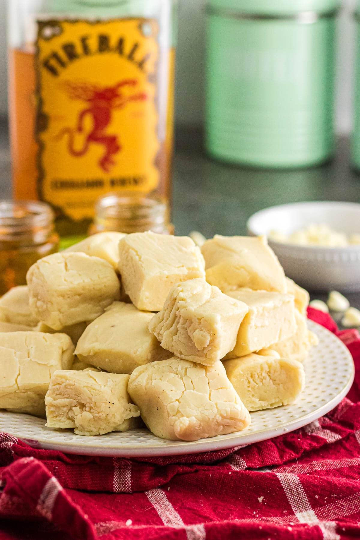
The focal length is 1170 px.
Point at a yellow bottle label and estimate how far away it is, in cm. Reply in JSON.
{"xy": [96, 110], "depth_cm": 59.5}
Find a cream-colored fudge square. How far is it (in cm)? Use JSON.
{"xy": [187, 399], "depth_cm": 39.7}
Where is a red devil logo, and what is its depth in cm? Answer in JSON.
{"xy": [98, 116], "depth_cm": 59.8}
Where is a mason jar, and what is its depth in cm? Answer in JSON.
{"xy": [131, 214], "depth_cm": 54.0}
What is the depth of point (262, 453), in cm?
41.3
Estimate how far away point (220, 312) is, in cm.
40.4
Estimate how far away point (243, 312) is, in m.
0.41
